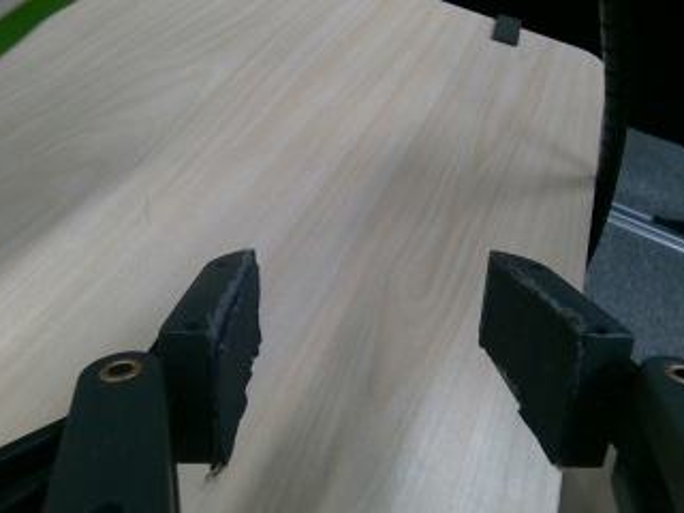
Q1. Check which of the spot at pixel <490, 78> and the spot at pixel <148, 118> is farther from the camera. Reply in plain English.
A1. Between the spot at pixel <490, 78> and the spot at pixel <148, 118>, the more distant from the lens is the spot at pixel <490, 78>.

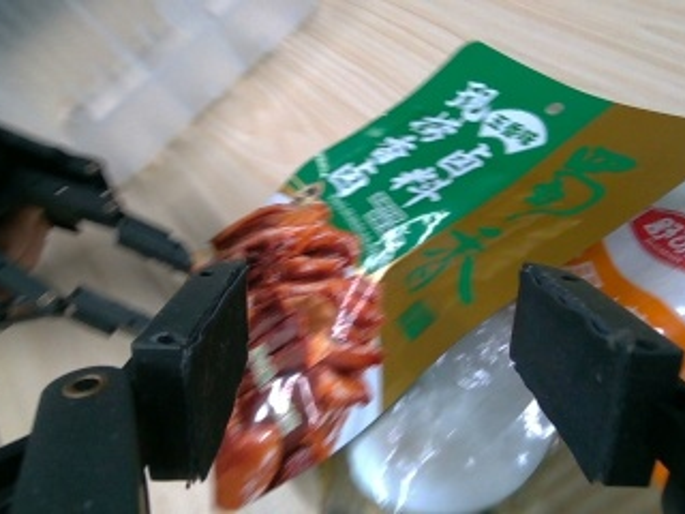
Q2. Check which of the spot at pixel <476, 245> and the spot at pixel <195, 97> is farther from the camera. Reply in plain English.
A2. Between the spot at pixel <476, 245> and the spot at pixel <195, 97>, the more distant from the lens is the spot at pixel <195, 97>.

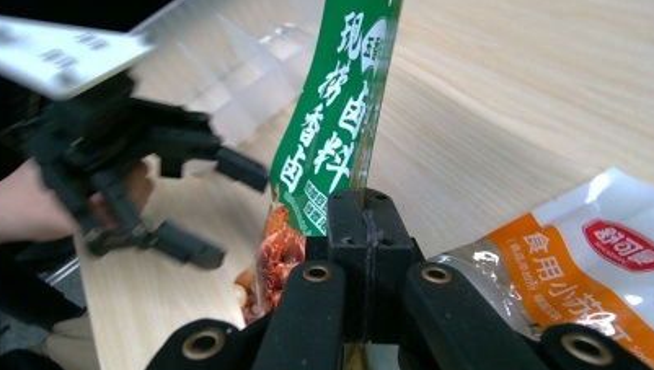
Q3. Check which of the spot at pixel <240, 193> and the spot at pixel <15, 321> is farther from the camera. Reply in plain English.
A3. Between the spot at pixel <240, 193> and the spot at pixel <15, 321>, the more distant from the lens is the spot at pixel <15, 321>.

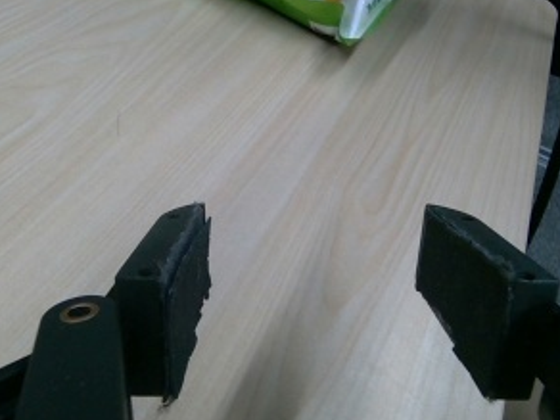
Q4. Check which of the spot at pixel <148, 246> and the spot at pixel <79, 96> is farther from the camera. Reply in plain English.
A4. Between the spot at pixel <148, 246> and the spot at pixel <79, 96>, the more distant from the lens is the spot at pixel <79, 96>.

